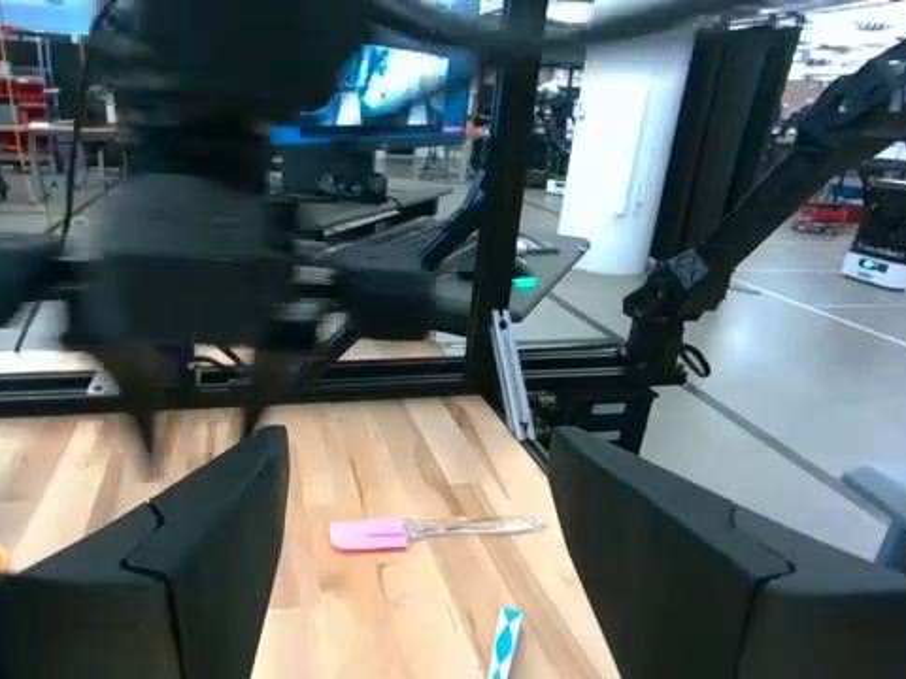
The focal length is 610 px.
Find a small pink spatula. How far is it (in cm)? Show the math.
Location: (374, 534)
Edge pixels: (331, 535), (523, 532)
Size in the image = sqrt((523 - 331)^2 + (535 - 532)^2) = 192 px
True size: about 15.7 cm
Depth = focal length * true size / size in the image = 610 * 15.7 / 192 = 49.9 cm
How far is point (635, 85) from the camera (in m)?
3.44
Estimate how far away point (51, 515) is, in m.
0.49
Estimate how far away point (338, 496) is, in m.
0.53
